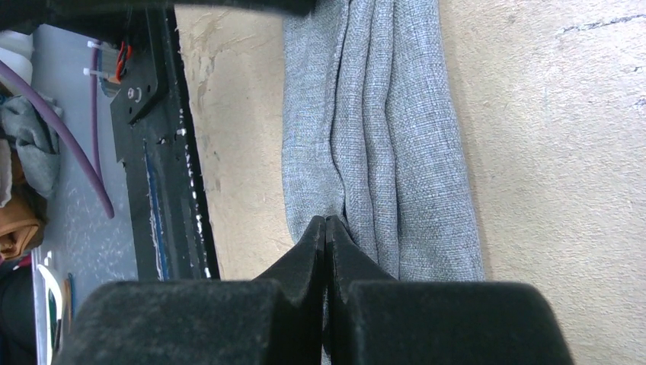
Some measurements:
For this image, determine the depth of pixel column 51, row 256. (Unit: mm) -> 499 mm
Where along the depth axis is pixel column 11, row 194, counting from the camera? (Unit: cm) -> 44.7 cm
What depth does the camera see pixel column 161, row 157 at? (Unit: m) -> 0.276 m
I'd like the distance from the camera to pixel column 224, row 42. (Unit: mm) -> 224 mm
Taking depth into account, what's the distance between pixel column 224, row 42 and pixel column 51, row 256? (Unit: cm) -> 49.2 cm
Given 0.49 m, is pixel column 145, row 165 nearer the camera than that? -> yes
